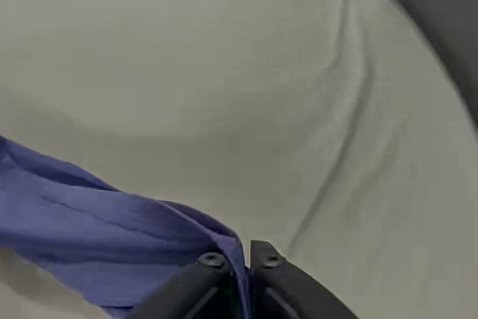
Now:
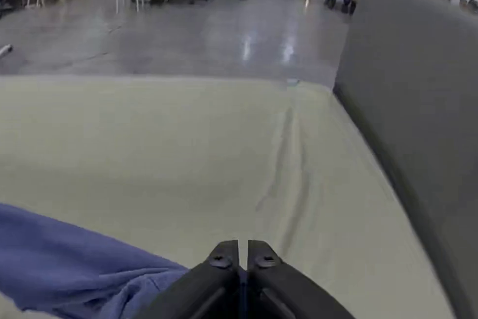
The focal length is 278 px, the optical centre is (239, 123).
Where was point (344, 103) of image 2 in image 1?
[404, 4]
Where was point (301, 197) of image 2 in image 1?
[367, 81]
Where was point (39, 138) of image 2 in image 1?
[62, 12]
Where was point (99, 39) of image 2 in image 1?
out of view
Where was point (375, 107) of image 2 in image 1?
[440, 8]
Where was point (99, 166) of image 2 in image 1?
[131, 32]
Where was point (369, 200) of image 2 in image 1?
[436, 99]
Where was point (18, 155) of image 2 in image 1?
[37, 30]
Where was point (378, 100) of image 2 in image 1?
[444, 0]
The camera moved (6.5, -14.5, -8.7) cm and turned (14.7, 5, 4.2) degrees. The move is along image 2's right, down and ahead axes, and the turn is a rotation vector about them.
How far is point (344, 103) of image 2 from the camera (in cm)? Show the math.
Match in image 1: (404, 4)
Lens distortion: too large to triangulate
Depth ~ 101.3 cm
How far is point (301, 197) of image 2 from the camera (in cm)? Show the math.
Match in image 1: (367, 81)
Lens distortion: too large to triangulate
Depth ~ 65.5 cm
